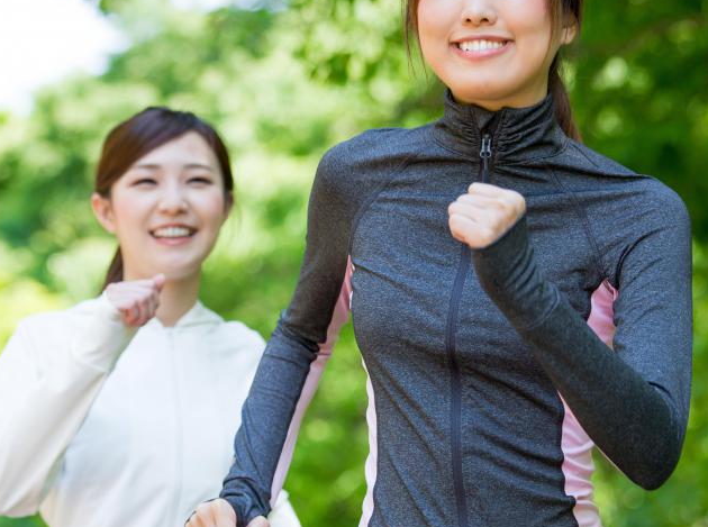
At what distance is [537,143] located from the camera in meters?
1.95

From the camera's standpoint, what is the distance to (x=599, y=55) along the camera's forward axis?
21.4 ft

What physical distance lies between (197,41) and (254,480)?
21.4 metres

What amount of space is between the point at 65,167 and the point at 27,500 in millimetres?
19783

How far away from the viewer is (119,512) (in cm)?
294

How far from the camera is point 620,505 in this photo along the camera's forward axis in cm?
823

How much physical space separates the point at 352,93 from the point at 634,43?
203 inches

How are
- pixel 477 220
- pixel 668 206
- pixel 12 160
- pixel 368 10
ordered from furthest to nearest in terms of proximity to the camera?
pixel 12 160, pixel 368 10, pixel 668 206, pixel 477 220

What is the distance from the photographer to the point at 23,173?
73.2 feet

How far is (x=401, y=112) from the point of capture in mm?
6739

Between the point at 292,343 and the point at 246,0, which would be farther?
the point at 246,0

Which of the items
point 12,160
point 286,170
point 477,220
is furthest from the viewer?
point 12,160

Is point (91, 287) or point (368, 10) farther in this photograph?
point (91, 287)

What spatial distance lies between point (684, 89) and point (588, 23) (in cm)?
56

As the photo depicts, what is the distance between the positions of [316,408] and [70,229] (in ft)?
25.8

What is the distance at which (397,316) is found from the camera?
1.88 m

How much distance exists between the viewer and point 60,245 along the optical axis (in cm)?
2129

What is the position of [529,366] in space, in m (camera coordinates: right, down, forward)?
(0.22, 0.13, 1.82)

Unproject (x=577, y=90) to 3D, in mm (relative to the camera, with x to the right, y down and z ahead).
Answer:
(980, -761, 6446)

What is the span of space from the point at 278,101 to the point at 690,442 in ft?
34.5

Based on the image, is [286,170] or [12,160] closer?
[286,170]

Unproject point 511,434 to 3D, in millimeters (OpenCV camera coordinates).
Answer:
(196, 213, 1831)

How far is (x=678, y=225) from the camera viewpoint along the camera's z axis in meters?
1.87
